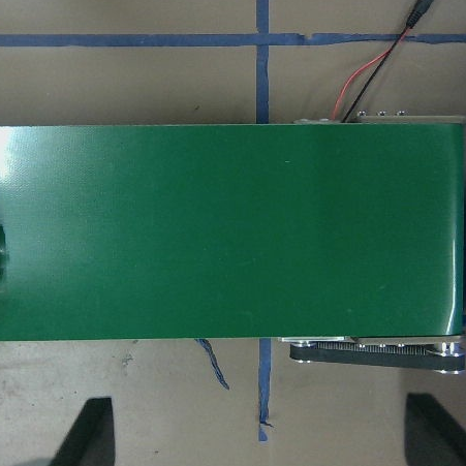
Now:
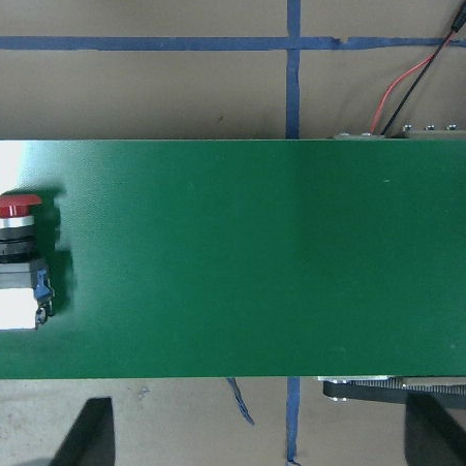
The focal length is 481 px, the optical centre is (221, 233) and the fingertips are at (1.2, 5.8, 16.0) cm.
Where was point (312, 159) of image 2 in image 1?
[272, 142]
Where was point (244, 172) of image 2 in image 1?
[211, 153]
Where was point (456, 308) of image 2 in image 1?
[406, 275]
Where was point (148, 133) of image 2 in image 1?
[129, 121]
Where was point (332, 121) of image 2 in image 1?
[298, 110]
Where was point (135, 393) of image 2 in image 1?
[120, 360]
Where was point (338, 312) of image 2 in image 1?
[297, 279]
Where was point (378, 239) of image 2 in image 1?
[334, 213]
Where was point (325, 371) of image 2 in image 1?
[286, 331]
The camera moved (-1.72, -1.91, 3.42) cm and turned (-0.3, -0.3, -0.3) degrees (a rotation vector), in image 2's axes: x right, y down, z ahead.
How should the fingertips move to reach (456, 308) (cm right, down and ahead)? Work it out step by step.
Same point in image 1: (406, 275)
Lens distortion: small
Without the rotation = (406, 275) rotated by (0.3, 0.3, 0.3) degrees = (409, 274)
Parallax in x = 409 - 456 = -47 px
Pixels from centre = 409 - 221 = 188 px
Depth = (focal length · move right - pixels from centre · move ahead) / parallax = (481 · (-1.72) - 188 · 3.42) / (-47) = (-827.32 - 642.96) / (-47) = -1470.28 / (-47) = 31.3 cm
Right of the camera = (x - centre x) · depth / focal length = (456 - 221) · 31.3 / 481 = 15.3 cm
Down from the camera = (y - centre y) · depth / focal length = (308 - 233) · 31.3 / 481 = 4.9 cm
From the fingertips = (right, down, depth) - fingertips = (15.3, 4.9, 31.3) - (1.2, 5.8, 16.0) = (14.1, -0.9, 15.3) cm
Would the fingertips close on that exact spot? no
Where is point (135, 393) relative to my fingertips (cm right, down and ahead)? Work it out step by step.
Same point in image 1: (120, 360)
Lens distortion: small
Without the rotation = (120, 360) rotated by (0.3, 0.3, 0.3) degrees = (122, 357)
Parallax in y = 357 - 393 = -36 px
Pixels from centre = 357 - 233 = 124 px
Depth = (focal length · move down - pixels from centre · move ahead) / parallax = (481 · (-1.91) - 124 · 3.42) / (-36) = (-918.71 - 424.08) / (-36) = -1342.79 / (-36) = 37.3 cm
Right of the camera = (x - centre x) · depth / focal length = (135 - 221) · 37.3 / 481 = -6.7 cm
Down from the camera = (y - centre y) · depth / focal length = (393 - 233) · 37.3 / 481 = 12.4 cm
From the fingertips = (right, down, depth) - fingertips = (-6.7, 12.4, 37.3) - (1.2, 5.8, 16.0) = (-7.9, 6.6, 21.3) cm
Would the fingertips close on that exact spot? no
